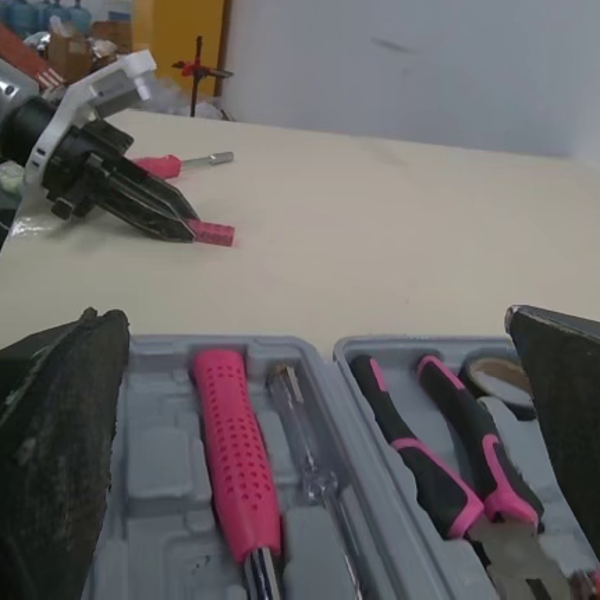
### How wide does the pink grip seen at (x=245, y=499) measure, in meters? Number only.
0.021

